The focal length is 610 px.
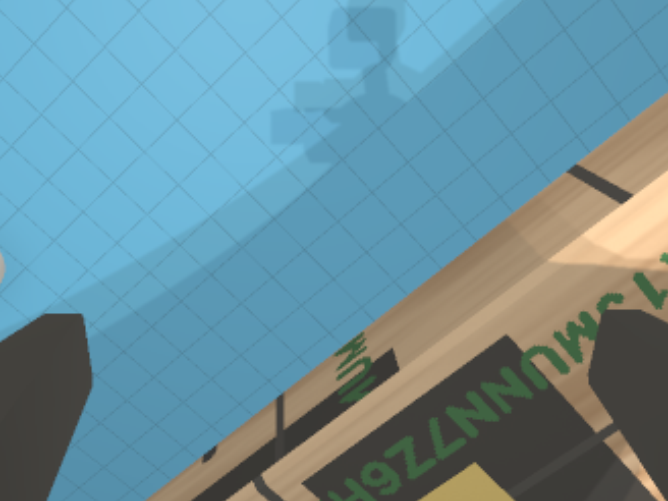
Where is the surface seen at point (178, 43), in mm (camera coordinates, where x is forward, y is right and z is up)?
(676, -179, 237)

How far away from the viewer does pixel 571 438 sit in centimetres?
14.6

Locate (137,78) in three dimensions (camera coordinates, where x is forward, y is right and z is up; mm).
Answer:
(687, -230, 201)

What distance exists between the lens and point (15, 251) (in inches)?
29.69

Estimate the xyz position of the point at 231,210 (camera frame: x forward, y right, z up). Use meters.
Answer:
(0.756, -0.131, 0.050)

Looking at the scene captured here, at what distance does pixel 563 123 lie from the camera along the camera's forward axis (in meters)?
0.748

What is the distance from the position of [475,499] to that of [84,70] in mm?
674

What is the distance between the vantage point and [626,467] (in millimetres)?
150

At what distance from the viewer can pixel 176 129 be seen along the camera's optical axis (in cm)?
71.2

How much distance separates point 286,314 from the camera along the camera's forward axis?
0.817 metres

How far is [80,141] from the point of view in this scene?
2.324 feet

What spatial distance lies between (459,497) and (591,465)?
1.25 inches

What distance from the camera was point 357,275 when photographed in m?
0.804

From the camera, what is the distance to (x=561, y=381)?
140 mm
